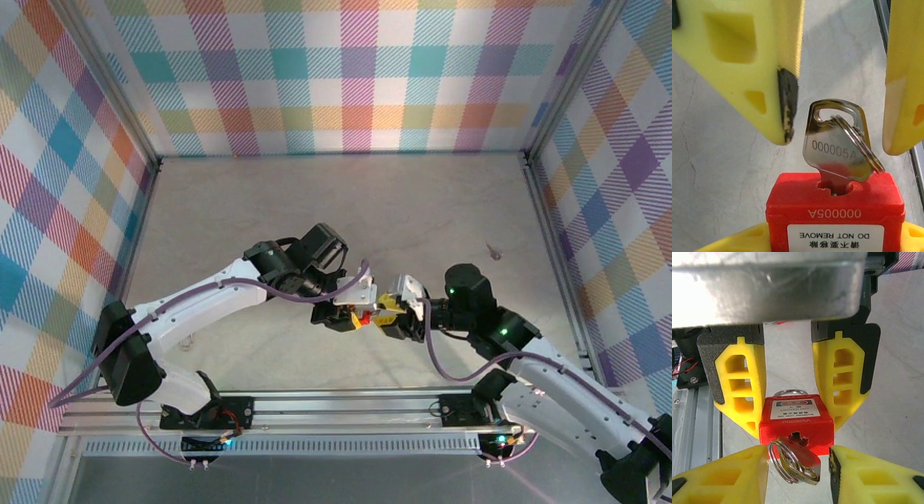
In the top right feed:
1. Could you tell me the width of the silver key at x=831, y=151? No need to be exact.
2 centimeters.
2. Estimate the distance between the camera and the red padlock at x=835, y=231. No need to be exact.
7 centimeters.
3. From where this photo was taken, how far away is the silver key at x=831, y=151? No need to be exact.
7 centimeters.
